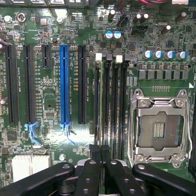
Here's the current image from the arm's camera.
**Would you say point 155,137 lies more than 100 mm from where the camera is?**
yes

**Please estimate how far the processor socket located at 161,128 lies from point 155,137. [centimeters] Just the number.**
1.4

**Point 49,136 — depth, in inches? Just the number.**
7.8

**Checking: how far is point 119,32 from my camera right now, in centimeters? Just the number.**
18.0

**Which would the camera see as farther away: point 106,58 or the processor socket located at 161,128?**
processor socket located at 161,128

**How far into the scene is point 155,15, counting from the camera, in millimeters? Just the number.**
189

